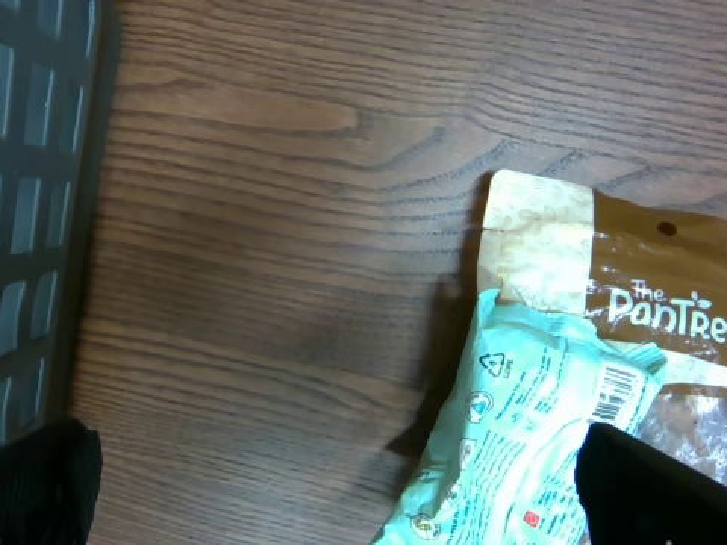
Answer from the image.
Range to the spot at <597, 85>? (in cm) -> I'd say 22.5 centimeters.
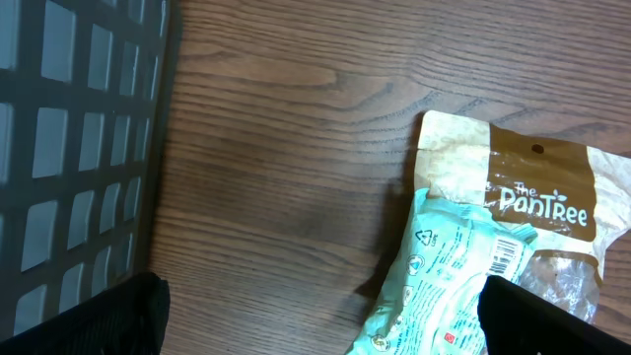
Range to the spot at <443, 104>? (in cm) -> I'd say 22.2 centimeters.
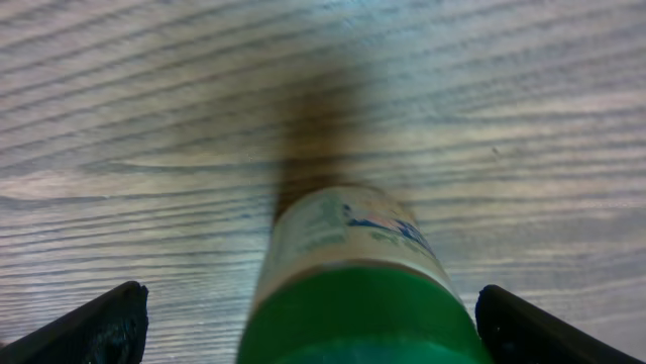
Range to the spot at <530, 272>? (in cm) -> I'd say 15.4 centimeters.
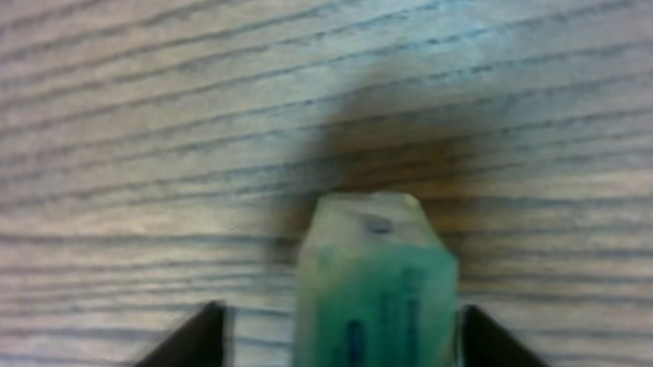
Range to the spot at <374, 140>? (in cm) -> I'd say 11.0 centimeters.
